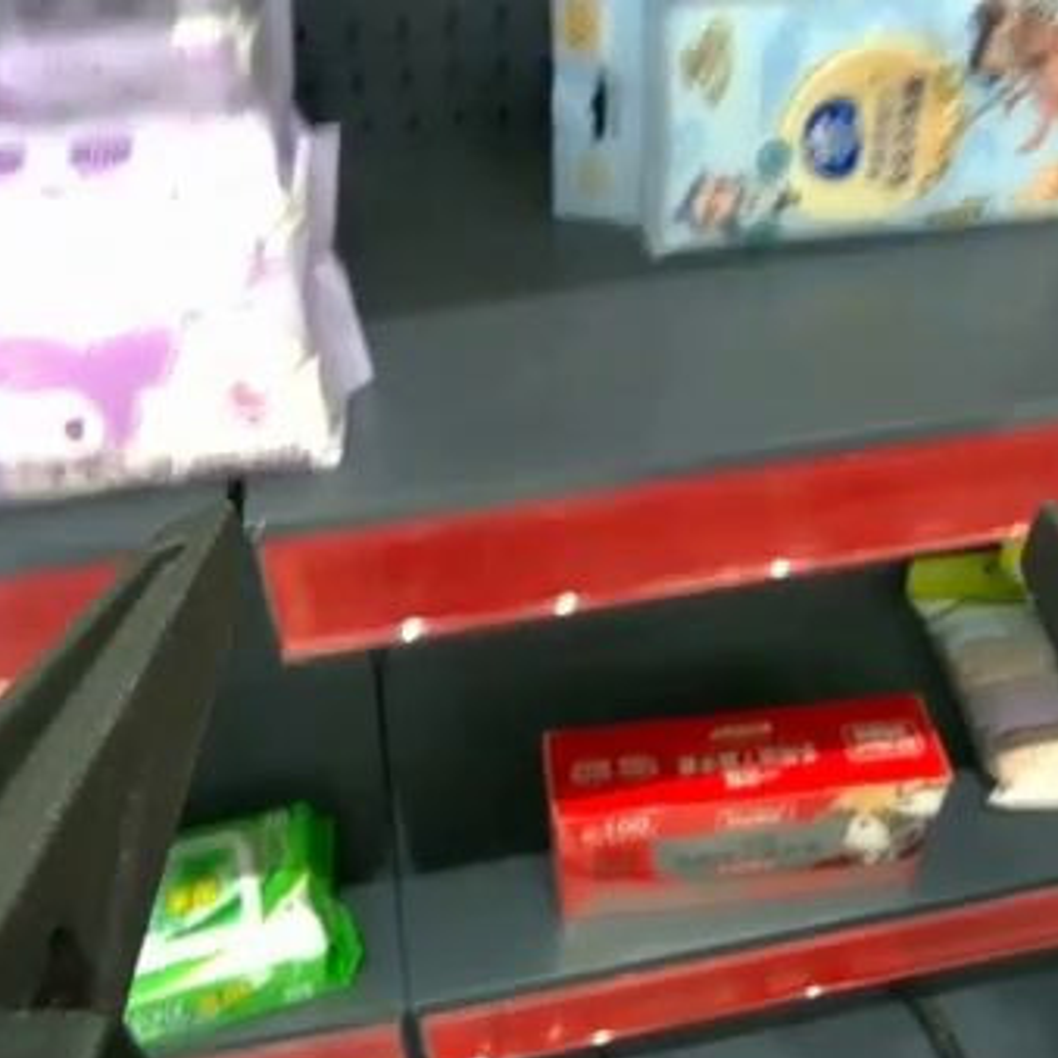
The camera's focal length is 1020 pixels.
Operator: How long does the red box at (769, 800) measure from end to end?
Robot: 235 mm
